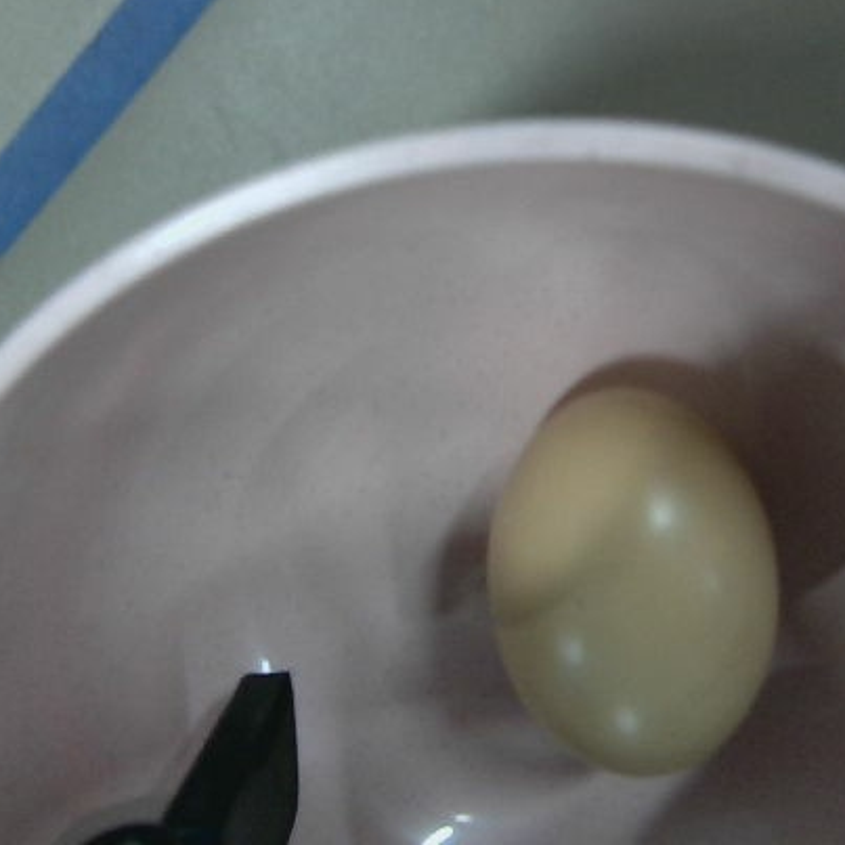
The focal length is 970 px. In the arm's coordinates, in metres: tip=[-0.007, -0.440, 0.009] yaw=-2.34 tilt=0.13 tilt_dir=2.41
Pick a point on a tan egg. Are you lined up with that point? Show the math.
Tan egg: pixel (630, 573)
Where the gripper would land: (584, 694)
Error right in the image ~ 0.005 m
Error up in the image ~ 0.031 m
Image right, in the arm's axes = (cos(yaw), sin(yaw)) = (cos(-2.34), sin(-2.34)) = (-0.696, -0.718)
Image up, in the arm's axes = (-sin(yaw), cos(yaw)) = (0.718, -0.696)
Move = error right * image right + error up * image up = 0.005 * (-0.696, -0.718) + 0.031 * (0.718, -0.696) = (0.019, -0.025) m
New position = tip + move = (-0.007, -0.440) + (0.019, -0.025) = (0.012, -0.465) m
Distance to move = sqrt(0.019**2 + (-0.025)**2) = 0.031 m
Lined up (within 0.02 m)? 0.031 >= 0.02, so no
